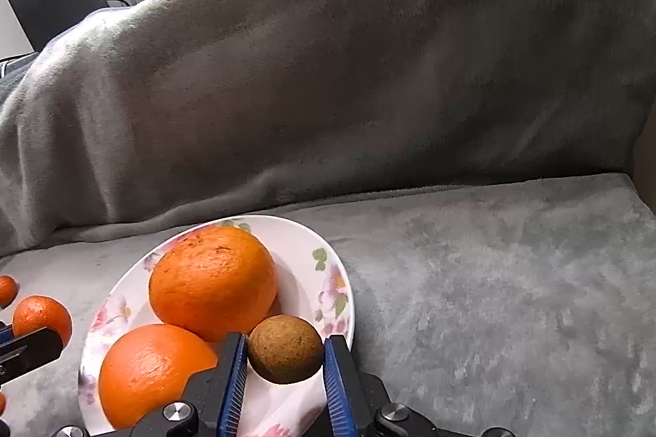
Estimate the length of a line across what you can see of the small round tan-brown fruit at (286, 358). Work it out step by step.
Actual size ≈ 2.4 cm
Edges: (286, 315), (286, 383)
Size in pixels = 383 - 315 = 68 px
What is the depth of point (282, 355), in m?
0.114
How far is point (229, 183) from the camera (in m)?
0.300
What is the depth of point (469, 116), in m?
0.204
